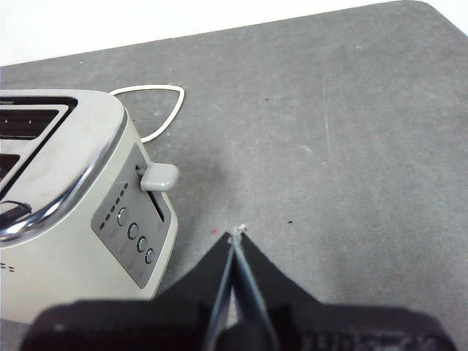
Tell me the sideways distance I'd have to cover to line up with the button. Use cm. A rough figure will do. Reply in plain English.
The sideways correction needed to align the end effector with the button is 9 cm to the left.
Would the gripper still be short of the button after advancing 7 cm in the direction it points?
yes
